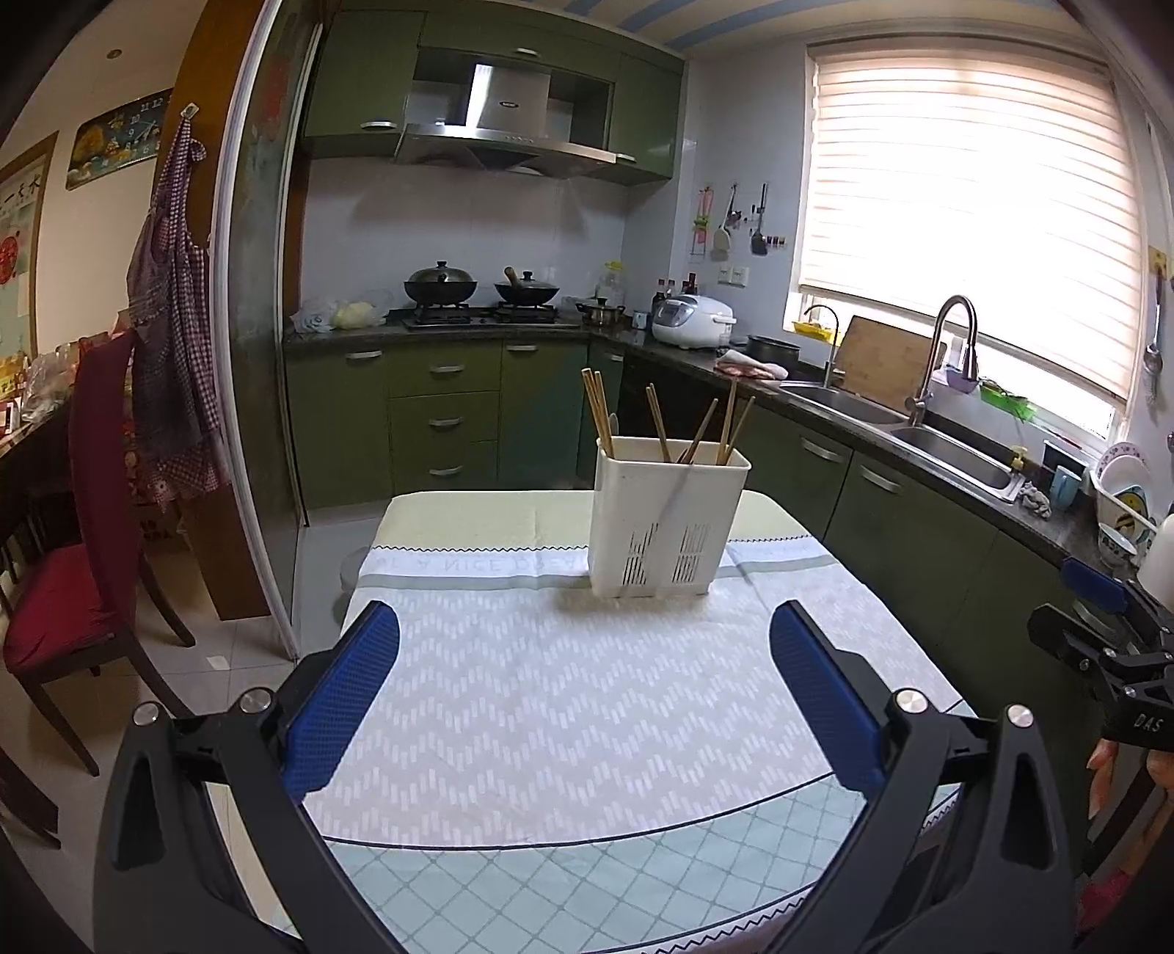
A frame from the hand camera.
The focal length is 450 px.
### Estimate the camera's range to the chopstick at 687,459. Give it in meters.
0.421 meters

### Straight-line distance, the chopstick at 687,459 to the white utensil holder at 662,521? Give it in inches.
2.5 inches

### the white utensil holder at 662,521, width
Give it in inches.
5.6 inches

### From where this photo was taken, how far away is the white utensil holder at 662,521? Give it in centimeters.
42.2 centimeters

